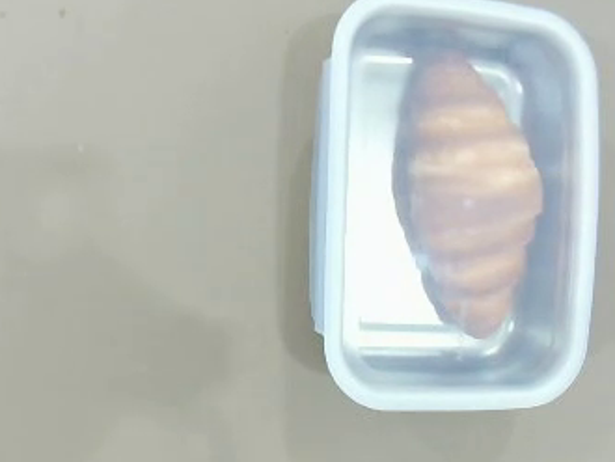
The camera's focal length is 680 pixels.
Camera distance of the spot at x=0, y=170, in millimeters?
331 mm
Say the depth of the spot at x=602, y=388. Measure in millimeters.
384 mm
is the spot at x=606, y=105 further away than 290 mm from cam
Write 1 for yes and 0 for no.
1
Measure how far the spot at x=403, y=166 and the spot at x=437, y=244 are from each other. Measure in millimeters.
45 mm
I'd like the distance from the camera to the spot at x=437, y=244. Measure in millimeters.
362 mm
